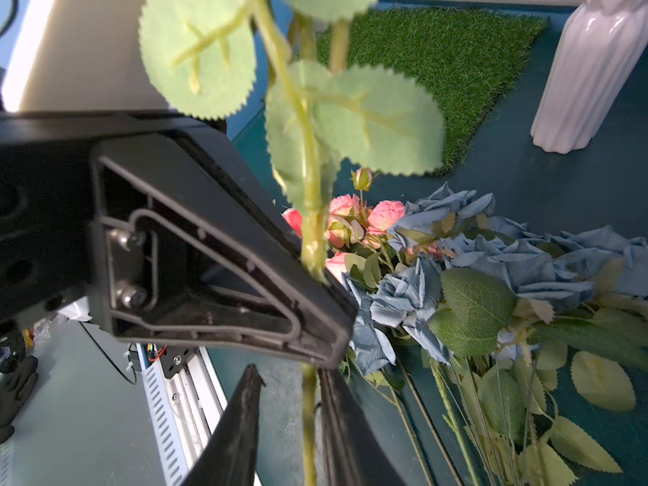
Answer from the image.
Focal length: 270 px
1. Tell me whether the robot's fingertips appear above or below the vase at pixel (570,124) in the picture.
Below.
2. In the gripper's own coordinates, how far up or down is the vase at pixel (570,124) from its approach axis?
4.9 cm up.
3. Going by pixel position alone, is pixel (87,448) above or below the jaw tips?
Below.
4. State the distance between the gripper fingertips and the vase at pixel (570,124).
Roughly 41.1 cm.
